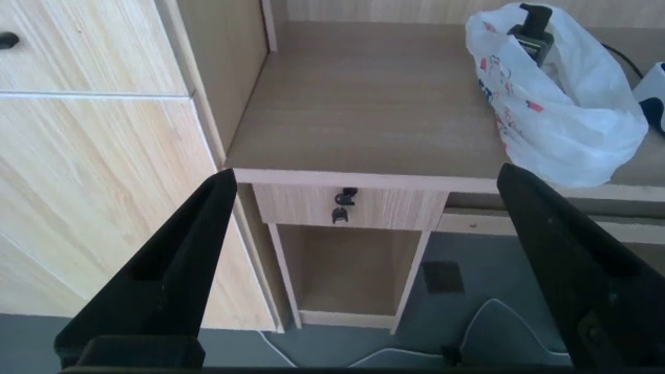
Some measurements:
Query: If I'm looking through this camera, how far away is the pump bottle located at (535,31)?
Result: about 51.0 centimeters
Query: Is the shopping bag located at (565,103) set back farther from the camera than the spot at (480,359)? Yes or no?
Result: no
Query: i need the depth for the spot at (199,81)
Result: about 39.6 centimeters
